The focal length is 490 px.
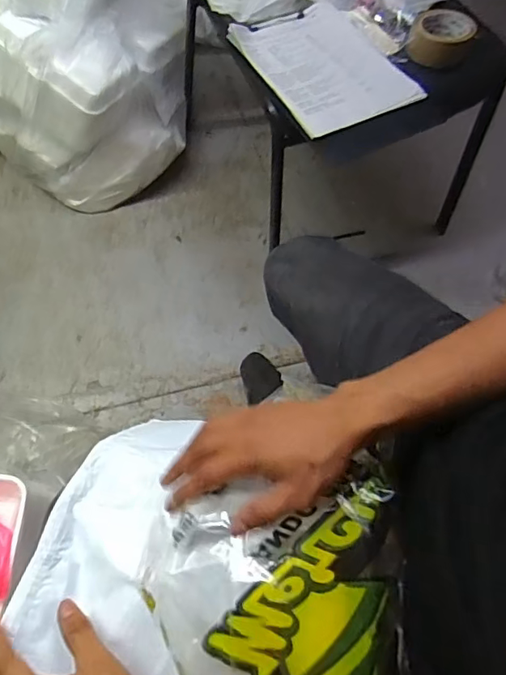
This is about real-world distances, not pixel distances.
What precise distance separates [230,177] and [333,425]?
98.5 centimetres

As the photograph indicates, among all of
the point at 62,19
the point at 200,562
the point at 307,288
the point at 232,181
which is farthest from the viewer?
the point at 232,181

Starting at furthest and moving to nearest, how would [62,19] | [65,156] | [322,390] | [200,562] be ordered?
[65,156] > [62,19] > [322,390] > [200,562]

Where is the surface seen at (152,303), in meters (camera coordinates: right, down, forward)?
(-0.221, -0.078, 1.061)

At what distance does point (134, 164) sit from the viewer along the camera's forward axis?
1102 millimetres

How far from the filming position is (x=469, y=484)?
14.59 inches

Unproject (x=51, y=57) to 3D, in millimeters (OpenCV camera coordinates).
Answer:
(-393, -542, 853)

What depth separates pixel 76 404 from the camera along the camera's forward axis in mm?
993

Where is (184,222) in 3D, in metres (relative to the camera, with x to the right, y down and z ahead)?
(-0.177, -0.297, 1.223)

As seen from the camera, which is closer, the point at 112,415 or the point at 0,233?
the point at 112,415

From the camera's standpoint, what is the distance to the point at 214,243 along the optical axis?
3.691 ft

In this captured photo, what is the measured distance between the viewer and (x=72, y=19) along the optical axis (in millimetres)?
861

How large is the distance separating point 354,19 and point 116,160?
0.586 m

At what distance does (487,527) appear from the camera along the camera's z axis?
34.9 cm

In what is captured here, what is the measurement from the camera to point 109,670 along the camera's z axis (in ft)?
1.290

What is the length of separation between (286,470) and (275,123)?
22.93 inches

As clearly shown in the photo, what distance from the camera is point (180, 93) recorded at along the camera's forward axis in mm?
1102

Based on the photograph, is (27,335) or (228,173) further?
(228,173)

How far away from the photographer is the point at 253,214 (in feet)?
4.044

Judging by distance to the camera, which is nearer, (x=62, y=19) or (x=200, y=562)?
(x=200, y=562)

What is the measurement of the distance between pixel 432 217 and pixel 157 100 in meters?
0.704

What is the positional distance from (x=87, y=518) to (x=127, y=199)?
2.850ft

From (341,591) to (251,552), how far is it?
7.1 centimetres
